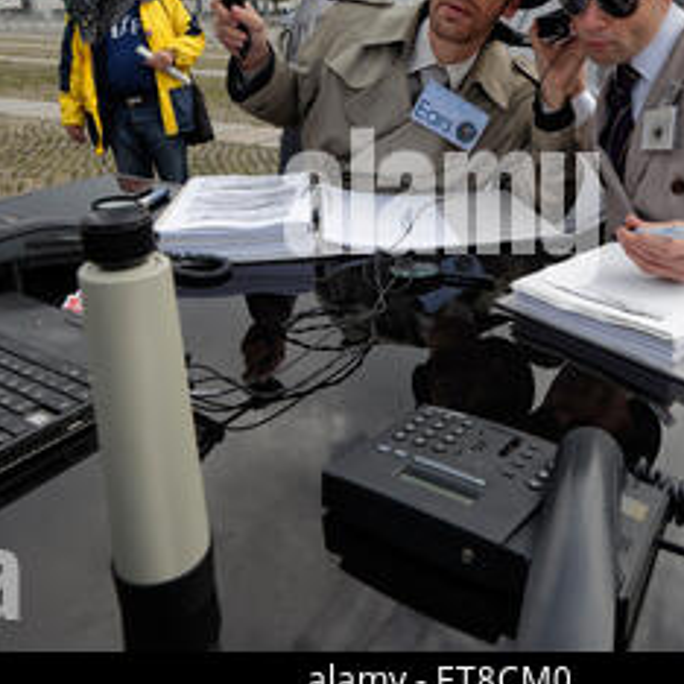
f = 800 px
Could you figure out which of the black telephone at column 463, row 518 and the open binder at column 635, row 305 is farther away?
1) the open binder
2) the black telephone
1)
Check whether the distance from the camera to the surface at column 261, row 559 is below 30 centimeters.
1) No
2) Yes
1)
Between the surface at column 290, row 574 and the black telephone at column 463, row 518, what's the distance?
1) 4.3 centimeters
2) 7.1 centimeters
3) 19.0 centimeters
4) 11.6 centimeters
4)
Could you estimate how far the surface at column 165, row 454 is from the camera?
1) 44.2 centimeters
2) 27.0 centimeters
1)
